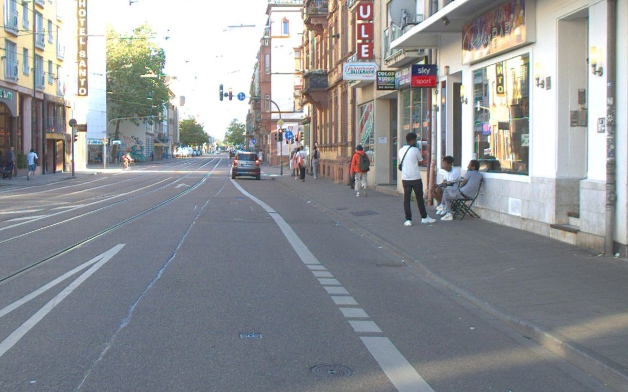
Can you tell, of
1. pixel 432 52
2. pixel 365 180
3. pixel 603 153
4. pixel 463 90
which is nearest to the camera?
pixel 603 153

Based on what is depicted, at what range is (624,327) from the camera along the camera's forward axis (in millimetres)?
7333

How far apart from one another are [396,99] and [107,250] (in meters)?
19.5

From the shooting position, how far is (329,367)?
640cm

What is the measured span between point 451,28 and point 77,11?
5608 cm

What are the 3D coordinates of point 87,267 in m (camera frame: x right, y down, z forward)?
(-3.04, 0.93, 11.12)

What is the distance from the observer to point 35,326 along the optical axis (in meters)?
7.45

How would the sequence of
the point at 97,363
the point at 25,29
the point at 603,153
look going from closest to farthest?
the point at 97,363, the point at 603,153, the point at 25,29

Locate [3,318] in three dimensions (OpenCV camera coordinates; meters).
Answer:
(-2.94, 1.10, 7.76)

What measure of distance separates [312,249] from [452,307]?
5176 mm

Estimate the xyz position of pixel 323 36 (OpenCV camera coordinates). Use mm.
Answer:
(510, -8549, 47019)

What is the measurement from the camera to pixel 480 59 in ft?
58.3

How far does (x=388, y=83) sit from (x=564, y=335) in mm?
19635

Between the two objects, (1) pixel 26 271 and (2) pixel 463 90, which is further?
(2) pixel 463 90

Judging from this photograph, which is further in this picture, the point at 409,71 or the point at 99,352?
the point at 409,71

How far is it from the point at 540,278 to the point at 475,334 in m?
2.82

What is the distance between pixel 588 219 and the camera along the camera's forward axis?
12.6 meters

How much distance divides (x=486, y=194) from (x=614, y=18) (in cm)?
645

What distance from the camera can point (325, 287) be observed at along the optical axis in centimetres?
998

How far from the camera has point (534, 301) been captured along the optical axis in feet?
29.8

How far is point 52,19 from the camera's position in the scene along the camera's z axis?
5806 centimetres

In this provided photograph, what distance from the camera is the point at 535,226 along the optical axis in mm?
14596

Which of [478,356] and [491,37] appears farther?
[491,37]
